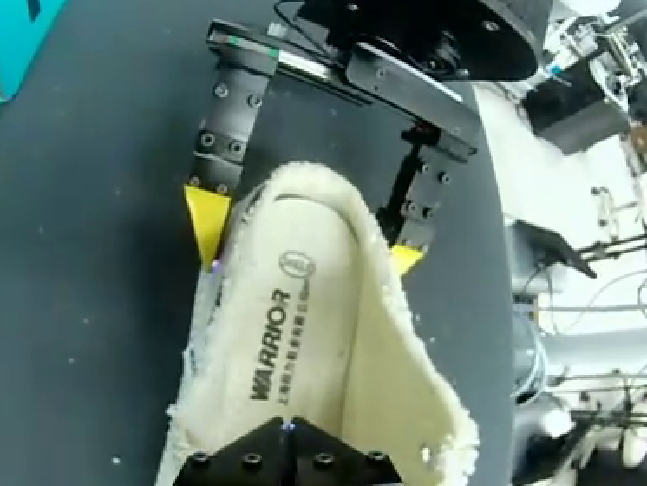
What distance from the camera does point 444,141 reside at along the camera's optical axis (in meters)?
0.164

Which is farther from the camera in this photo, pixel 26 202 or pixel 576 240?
pixel 576 240

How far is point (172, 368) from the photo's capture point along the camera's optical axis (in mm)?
158

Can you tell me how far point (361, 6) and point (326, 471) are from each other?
0.493ft

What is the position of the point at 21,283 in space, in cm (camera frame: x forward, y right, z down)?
(13.4, -14.6, 1.5)

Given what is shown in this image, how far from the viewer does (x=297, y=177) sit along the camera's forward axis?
16.4 cm

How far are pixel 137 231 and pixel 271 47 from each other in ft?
0.358

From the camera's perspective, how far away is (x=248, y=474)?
71 millimetres

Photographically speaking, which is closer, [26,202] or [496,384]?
[26,202]

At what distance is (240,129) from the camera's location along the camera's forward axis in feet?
0.445

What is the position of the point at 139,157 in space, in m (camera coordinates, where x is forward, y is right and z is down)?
(0.178, -0.098, -0.050)

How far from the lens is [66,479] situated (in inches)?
4.58

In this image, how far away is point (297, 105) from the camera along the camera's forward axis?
234mm

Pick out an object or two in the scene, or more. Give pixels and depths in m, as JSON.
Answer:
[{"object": "insole", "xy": [287, 335], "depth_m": 0.157}]

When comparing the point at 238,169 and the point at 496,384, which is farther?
the point at 496,384

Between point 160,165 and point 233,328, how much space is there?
10.0 centimetres

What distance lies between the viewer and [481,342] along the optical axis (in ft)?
0.837

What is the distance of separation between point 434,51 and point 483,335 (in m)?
0.210
